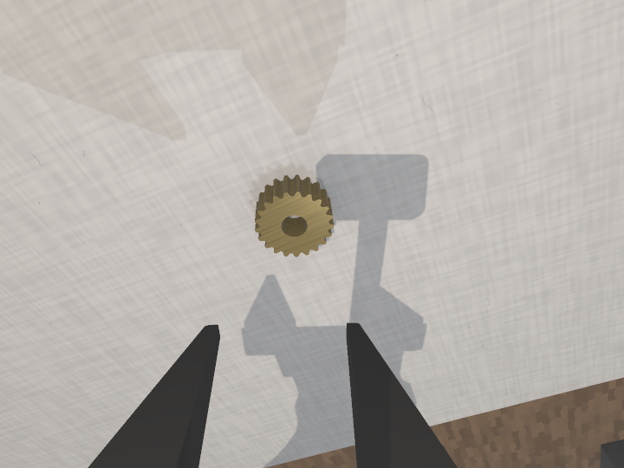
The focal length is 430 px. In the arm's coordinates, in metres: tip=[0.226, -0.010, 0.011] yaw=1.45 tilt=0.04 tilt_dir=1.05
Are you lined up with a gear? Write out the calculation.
Gear: pixel (290, 204)
Spot straight below the gripper: (283, 217)
Gap right in the image ≈ 0.004 m
Gap up in the image ≈ 0.008 m
Image right, in the arm's axes = (cos(yaw), sin(yaw)) = (cos(1.45), sin(1.45)) = (0.121, 0.993)
Image up, in the arm's axes = (-sin(yaw), cos(yaw)) = (-0.993, 0.121)
Move = gap right × image right + gap up × image up = 0.004 × (0.121, 0.993) + 0.008 × (-0.993, 0.121) = (-0.007, 0.005) m
New position = tip + move = (0.226, -0.010) + (-0.007, 0.005) = (0.219, -0.005) m
Length of the move = √((-0.007)² + 0.005²) = 0.009 m
Lined up (within 0.02 m)? 0.009 < 0.02, so yes
